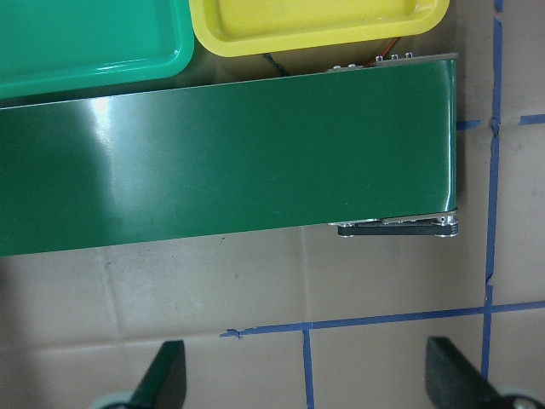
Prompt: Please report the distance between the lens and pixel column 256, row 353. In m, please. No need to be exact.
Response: ~0.53 metres

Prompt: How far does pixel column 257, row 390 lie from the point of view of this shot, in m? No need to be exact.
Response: ~0.54 metres

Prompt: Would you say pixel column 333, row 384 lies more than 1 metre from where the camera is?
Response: Nope

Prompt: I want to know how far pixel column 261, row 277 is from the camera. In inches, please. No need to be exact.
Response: ~20 inches

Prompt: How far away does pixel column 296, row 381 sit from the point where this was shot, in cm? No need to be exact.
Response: ~54 centimetres

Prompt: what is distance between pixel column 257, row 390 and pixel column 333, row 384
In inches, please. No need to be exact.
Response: ~4 inches

